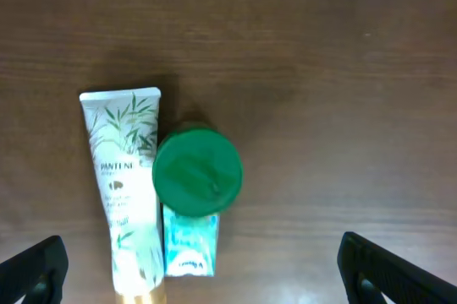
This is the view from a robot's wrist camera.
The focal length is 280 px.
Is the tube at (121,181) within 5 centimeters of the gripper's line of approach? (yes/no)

No

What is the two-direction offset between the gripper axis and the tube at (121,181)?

The gripper should go 7.2 centimeters left and 5.4 centimeters down.

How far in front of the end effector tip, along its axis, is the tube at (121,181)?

That'd be 13.1 centimeters.

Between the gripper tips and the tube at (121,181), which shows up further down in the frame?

In the frame, the gripper tips appear further down.

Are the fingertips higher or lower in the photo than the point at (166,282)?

In the photo, the fingertips appear higher than the point at (166,282).

